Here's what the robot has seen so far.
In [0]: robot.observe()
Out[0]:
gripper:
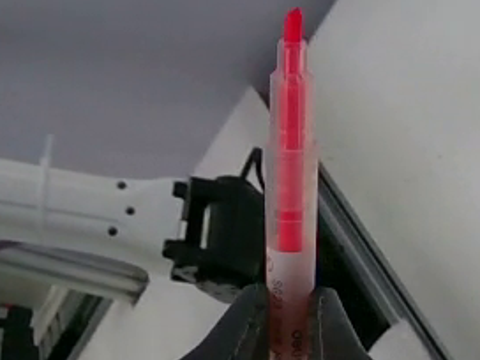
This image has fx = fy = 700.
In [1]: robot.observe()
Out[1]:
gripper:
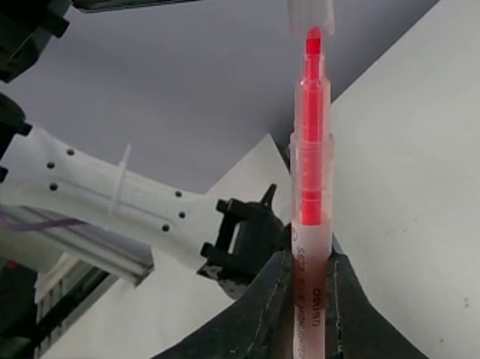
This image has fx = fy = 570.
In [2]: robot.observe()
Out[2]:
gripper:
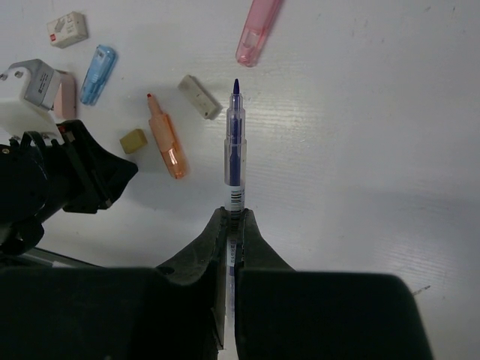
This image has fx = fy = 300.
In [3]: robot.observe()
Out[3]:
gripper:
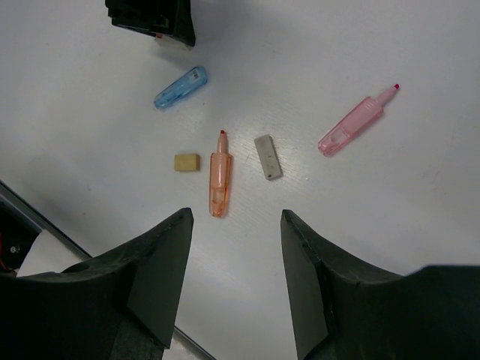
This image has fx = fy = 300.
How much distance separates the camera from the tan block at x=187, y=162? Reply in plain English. About 39.5 cm from the camera.
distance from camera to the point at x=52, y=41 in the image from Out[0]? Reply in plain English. Roughly 73.5 cm.
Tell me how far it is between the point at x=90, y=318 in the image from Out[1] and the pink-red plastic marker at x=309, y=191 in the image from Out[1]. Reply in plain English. 90.7 cm
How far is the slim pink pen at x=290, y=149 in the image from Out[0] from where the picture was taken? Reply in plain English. Roughly 13.4 cm from the viewpoint.
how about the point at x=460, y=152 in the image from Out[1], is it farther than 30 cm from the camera yes
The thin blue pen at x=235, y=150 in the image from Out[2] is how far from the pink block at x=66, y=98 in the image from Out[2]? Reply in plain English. approx 39.2 cm
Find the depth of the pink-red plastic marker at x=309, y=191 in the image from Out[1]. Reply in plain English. 12.4 cm or so.
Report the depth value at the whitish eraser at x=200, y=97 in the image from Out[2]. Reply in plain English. The whitish eraser at x=200, y=97 in the image from Out[2] sits about 34.0 cm away.
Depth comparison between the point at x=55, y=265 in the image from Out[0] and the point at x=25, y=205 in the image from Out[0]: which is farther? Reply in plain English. Farther: the point at x=55, y=265 in the image from Out[0]
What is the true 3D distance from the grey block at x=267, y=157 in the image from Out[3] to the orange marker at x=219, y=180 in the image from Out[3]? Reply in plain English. It's about 6.9 cm.
